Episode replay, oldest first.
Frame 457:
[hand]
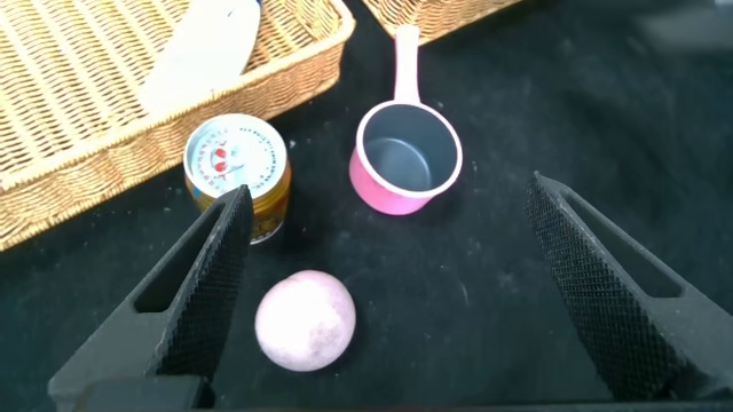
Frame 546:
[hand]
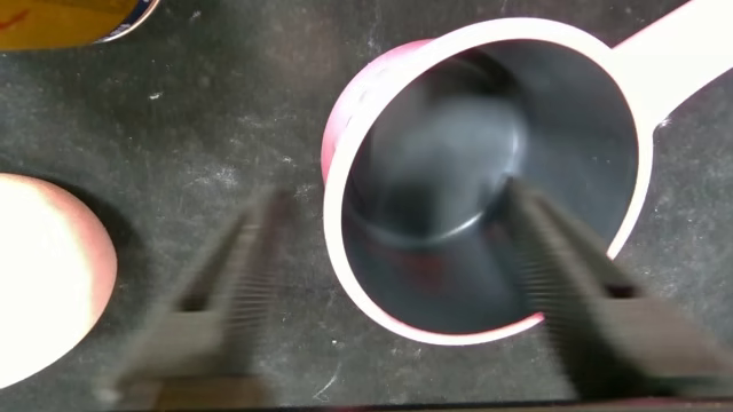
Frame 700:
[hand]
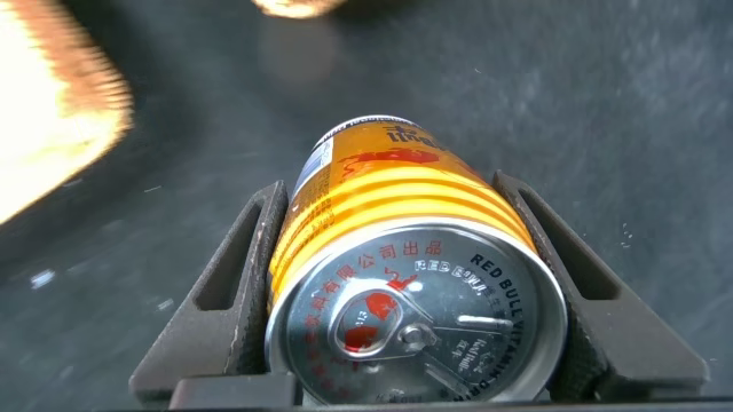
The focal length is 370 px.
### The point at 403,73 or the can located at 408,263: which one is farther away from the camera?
the point at 403,73

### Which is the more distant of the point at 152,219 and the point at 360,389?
the point at 152,219

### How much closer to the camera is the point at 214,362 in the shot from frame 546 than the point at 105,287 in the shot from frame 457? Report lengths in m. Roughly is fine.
0.20 meters

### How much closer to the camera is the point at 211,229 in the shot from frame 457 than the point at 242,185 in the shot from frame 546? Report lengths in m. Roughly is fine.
0.03 meters

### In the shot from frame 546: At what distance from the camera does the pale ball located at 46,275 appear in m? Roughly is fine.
~0.10 meters

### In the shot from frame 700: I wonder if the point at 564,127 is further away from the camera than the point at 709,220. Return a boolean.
false

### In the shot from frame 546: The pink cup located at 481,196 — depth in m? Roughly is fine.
~0.15 meters

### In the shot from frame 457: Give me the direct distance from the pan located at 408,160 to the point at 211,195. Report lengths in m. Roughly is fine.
~0.19 meters

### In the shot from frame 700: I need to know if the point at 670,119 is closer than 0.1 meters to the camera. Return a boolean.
false

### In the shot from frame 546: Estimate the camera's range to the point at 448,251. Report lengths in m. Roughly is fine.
~0.15 meters

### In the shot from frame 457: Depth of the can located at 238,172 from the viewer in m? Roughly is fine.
~0.22 meters

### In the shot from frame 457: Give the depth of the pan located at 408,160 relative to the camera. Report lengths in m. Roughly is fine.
~0.35 meters

